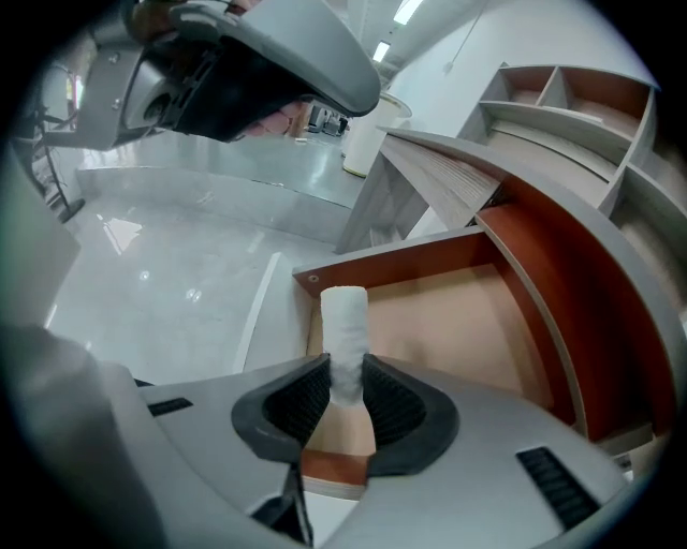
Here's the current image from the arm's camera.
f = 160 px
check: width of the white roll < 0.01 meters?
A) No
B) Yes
A
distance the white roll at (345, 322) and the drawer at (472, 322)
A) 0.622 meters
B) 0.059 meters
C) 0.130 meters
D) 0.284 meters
C
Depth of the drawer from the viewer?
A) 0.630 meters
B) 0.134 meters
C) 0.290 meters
B
